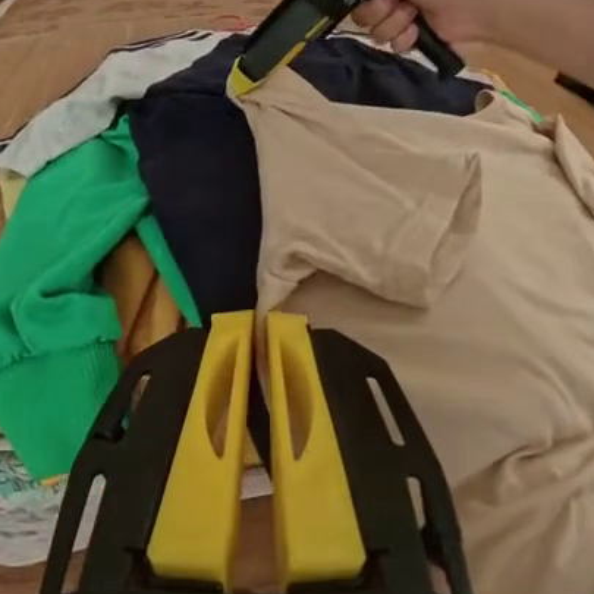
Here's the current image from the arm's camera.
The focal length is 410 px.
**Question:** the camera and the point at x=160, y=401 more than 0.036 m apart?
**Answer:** yes

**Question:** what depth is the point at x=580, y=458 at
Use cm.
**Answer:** 22 cm

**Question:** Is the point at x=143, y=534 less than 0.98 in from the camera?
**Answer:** no

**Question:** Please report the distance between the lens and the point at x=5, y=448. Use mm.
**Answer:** 231 mm

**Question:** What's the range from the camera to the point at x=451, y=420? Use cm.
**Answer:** 21 cm

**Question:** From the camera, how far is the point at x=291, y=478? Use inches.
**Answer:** 3 in

